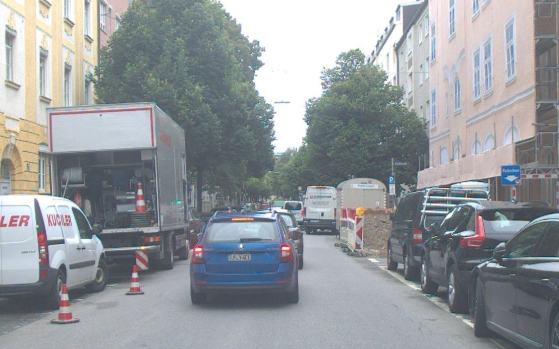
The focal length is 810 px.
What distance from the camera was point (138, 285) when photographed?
15.0 m

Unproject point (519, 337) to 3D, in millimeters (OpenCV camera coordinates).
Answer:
(2686, 1739, 9065)

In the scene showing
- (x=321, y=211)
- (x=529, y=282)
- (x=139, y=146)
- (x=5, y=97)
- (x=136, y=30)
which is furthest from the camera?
(x=321, y=211)

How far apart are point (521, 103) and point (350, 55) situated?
2857cm

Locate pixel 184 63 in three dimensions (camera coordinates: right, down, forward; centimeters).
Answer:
(-419, -467, 3624)

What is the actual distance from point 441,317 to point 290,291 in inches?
89.5

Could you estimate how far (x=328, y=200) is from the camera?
4637cm

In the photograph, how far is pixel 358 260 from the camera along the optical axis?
2427cm

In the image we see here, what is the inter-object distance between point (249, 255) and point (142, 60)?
25.8 m

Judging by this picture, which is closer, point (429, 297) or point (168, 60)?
point (429, 297)

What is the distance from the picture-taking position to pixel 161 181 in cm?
1910

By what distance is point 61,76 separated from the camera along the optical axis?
3575 cm

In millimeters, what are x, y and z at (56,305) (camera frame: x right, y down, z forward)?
(-3526, 1987, 12851)

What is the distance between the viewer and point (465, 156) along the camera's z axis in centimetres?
3693

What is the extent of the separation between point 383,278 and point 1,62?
668 inches

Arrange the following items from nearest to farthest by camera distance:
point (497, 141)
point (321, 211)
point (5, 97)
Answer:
point (5, 97), point (497, 141), point (321, 211)

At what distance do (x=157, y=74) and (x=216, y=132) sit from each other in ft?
11.6

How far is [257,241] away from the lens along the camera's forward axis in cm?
1234

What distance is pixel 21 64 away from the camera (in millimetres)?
30631

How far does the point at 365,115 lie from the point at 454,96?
15.1 m

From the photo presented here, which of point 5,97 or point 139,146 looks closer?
point 139,146

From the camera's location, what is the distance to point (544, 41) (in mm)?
27105

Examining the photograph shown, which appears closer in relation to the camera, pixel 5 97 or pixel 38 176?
pixel 5 97
